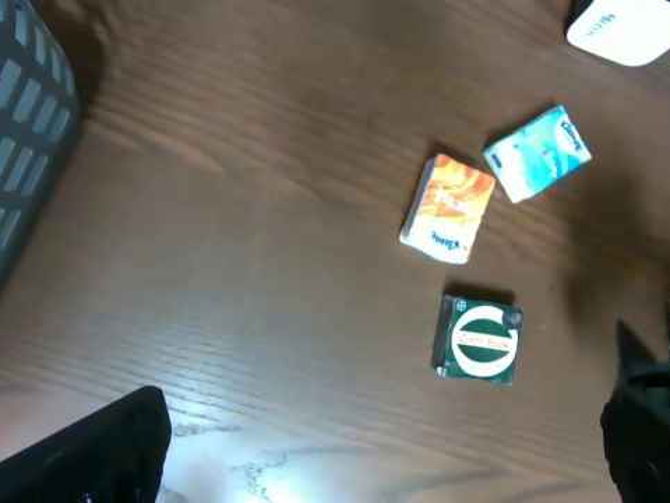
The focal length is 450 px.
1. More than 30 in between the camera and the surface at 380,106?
nope
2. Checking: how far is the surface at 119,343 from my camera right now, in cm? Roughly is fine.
34 cm
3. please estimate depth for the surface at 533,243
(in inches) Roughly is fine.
15 in
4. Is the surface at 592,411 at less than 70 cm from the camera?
yep
